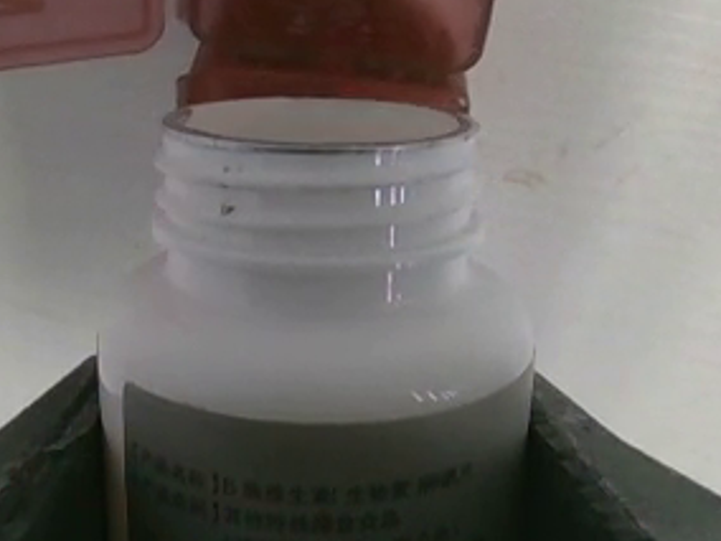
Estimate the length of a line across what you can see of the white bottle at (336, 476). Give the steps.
True span ≈ 4.5 cm
Edge pixels: (110, 476), (519, 476)
Span in the image = 519 - 110 = 409 px
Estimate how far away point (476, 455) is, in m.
0.103
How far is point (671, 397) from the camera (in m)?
0.204
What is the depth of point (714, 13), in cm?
14.5
